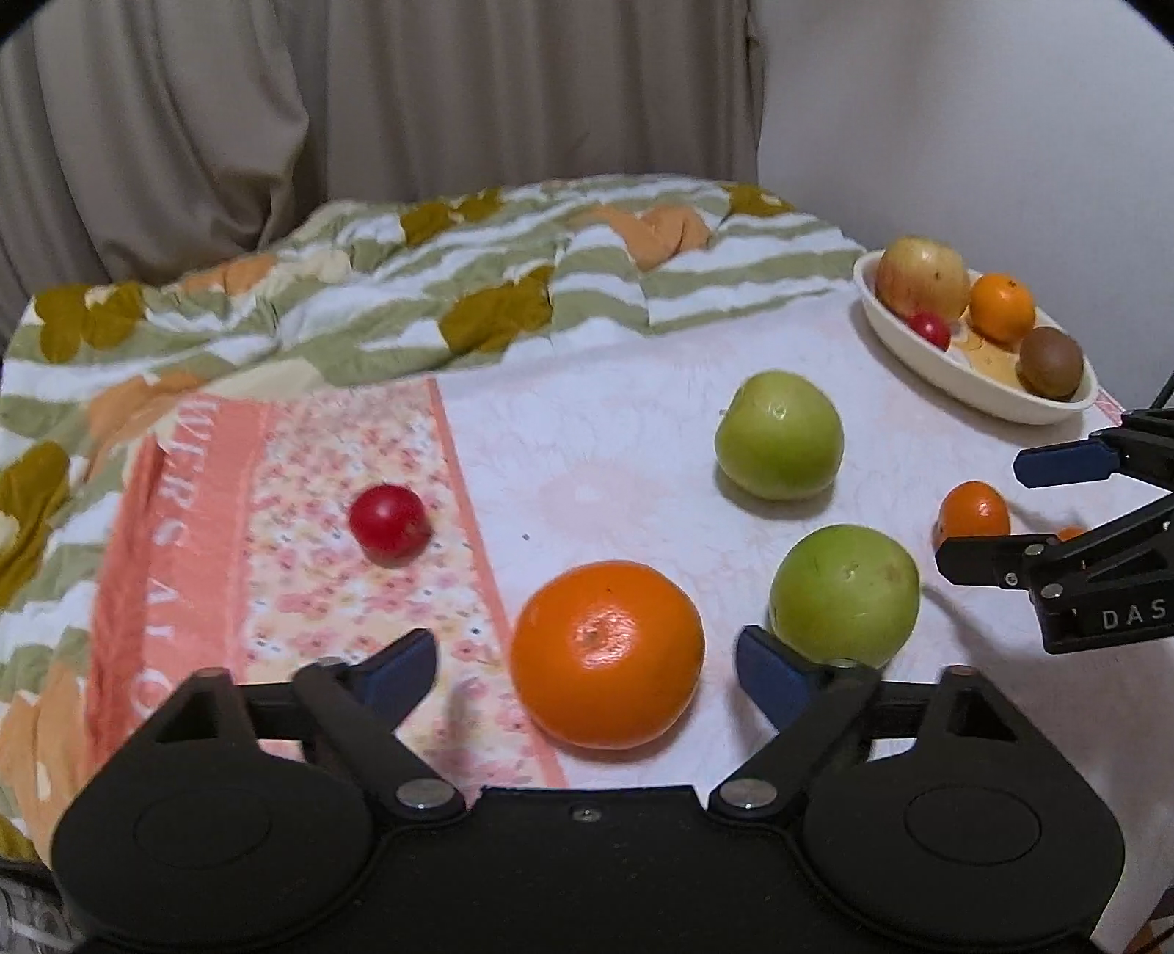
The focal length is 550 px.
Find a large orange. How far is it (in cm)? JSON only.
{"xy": [609, 643], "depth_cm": 14.4}
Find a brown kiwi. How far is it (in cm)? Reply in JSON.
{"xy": [1041, 346], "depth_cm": 26.2}
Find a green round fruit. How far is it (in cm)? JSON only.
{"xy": [845, 591], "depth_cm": 15.2}
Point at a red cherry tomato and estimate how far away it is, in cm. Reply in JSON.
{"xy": [389, 518], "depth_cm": 20.5}
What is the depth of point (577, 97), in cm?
106.3
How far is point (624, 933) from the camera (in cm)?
4.1
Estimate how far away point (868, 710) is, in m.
0.084
